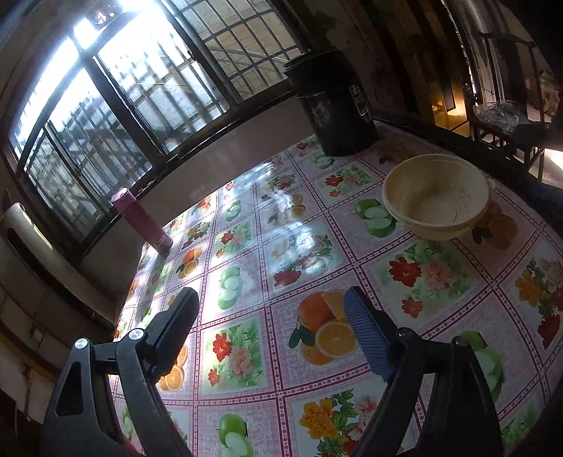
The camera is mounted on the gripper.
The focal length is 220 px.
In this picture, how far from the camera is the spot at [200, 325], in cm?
30.2 centimetres.
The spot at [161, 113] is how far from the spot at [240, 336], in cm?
141.7 centimetres.
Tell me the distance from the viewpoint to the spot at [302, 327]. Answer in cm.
22.5 centimetres.
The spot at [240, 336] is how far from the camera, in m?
0.255 metres.
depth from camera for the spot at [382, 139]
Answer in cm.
41.8 centimetres.
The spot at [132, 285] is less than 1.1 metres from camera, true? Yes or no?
Yes.
